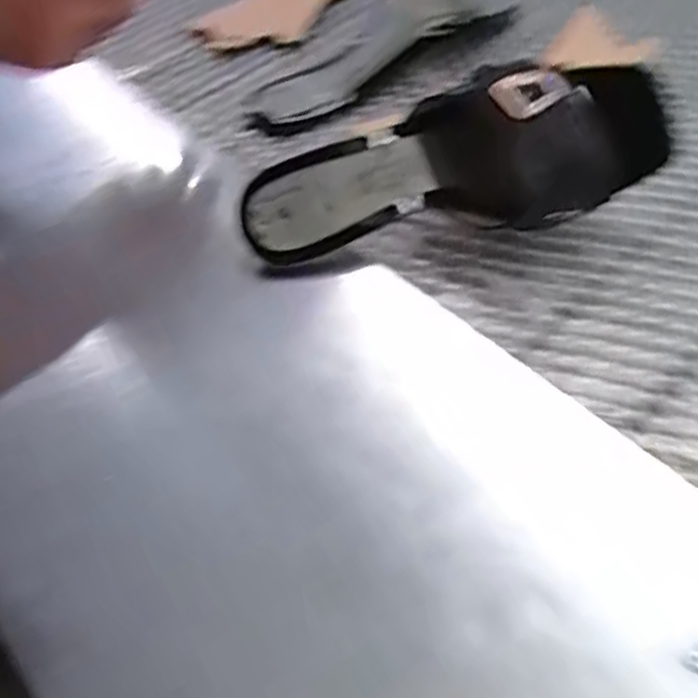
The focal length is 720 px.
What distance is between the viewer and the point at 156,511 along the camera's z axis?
0.334 m

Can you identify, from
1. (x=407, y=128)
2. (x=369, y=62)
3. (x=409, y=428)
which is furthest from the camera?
(x=369, y=62)

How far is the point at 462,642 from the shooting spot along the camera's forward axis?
27.7 centimetres

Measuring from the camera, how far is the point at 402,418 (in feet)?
1.101

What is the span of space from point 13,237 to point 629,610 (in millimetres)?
423

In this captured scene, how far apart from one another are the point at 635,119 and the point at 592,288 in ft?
0.295

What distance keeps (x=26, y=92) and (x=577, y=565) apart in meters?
0.426

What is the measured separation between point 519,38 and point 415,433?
1.251 ft

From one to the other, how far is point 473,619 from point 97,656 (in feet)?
0.501

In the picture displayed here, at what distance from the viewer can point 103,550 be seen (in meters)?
0.322

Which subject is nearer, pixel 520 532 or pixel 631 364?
pixel 520 532

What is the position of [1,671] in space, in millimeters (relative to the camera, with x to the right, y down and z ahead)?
(-456, 423, 948)

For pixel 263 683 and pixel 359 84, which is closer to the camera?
pixel 263 683

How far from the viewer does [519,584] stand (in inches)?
11.14

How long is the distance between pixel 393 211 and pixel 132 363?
0.162 meters

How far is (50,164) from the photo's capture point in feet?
1.555

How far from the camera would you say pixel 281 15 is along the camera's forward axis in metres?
0.620

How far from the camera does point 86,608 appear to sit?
0.306 m

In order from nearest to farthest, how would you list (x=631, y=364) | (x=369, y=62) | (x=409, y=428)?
(x=409, y=428) → (x=631, y=364) → (x=369, y=62)

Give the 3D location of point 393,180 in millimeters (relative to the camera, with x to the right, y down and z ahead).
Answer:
(24, -92, 396)

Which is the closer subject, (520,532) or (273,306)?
(520,532)

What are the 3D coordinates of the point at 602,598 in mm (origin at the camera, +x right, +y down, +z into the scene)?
(98, 96, 279)

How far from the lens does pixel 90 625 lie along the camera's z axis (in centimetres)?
30.2
